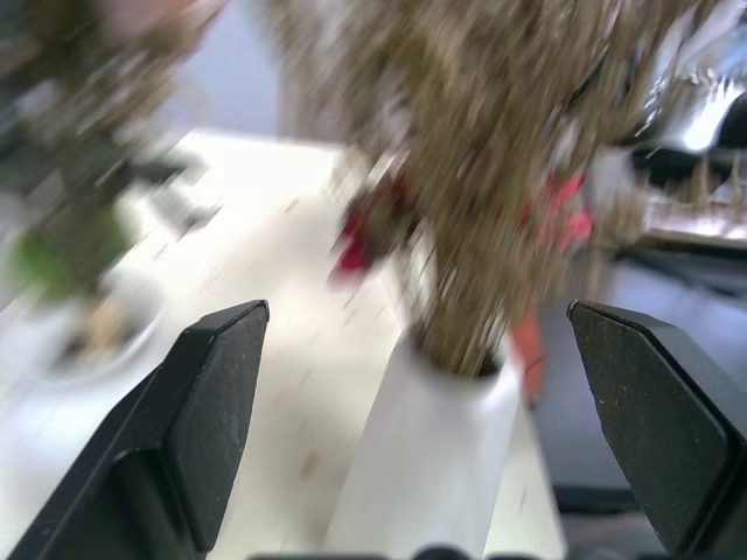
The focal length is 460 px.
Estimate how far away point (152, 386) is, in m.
0.066
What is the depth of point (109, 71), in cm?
14.6
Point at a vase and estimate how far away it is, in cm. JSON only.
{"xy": [426, 456], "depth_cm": 16.2}
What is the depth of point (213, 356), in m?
0.072
